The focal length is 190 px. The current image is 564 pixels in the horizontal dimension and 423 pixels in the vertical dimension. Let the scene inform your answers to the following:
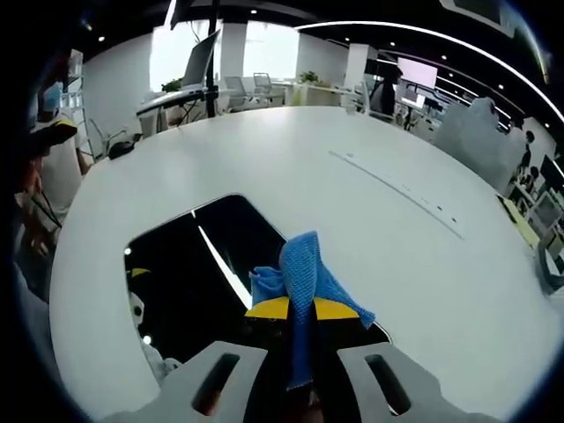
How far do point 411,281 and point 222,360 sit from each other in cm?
17.4

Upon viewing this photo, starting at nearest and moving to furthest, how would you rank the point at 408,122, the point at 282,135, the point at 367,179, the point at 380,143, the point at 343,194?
the point at 343,194, the point at 367,179, the point at 282,135, the point at 380,143, the point at 408,122

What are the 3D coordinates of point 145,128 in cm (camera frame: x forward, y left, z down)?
(150.6, 176.1, -104.8)

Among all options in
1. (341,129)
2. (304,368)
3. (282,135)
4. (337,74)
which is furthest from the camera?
(337,74)

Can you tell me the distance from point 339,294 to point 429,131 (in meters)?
2.572

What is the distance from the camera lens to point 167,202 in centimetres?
20.7

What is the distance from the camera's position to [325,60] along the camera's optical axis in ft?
13.694

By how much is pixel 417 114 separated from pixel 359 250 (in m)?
3.501

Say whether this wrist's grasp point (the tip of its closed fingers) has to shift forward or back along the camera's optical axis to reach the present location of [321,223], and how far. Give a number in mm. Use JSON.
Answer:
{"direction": "forward", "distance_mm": 72}

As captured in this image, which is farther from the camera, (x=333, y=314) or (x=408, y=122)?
(x=408, y=122)

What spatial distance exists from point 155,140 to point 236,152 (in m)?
0.325

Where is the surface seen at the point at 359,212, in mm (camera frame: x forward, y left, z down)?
(219, -81, -4)

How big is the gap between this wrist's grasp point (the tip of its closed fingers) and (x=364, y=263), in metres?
0.068

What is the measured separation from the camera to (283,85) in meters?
3.493

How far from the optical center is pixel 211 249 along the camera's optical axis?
157mm

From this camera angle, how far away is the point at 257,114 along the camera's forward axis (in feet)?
1.929

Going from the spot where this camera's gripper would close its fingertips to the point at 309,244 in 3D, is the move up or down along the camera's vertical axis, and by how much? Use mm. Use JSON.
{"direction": "up", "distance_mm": 35}

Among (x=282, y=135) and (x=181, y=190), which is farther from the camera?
(x=282, y=135)

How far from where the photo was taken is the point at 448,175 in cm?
37.4

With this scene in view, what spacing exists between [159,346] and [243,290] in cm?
8.6

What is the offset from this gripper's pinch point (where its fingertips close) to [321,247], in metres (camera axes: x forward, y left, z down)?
(0.048, -0.016, -0.025)

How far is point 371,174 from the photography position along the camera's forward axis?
0.300 meters

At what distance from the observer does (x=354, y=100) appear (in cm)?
392.7

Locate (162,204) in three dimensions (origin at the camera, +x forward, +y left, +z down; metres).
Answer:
(0.202, 0.173, -0.015)

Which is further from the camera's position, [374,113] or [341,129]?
[374,113]

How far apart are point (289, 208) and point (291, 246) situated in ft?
0.290

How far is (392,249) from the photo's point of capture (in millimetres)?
178
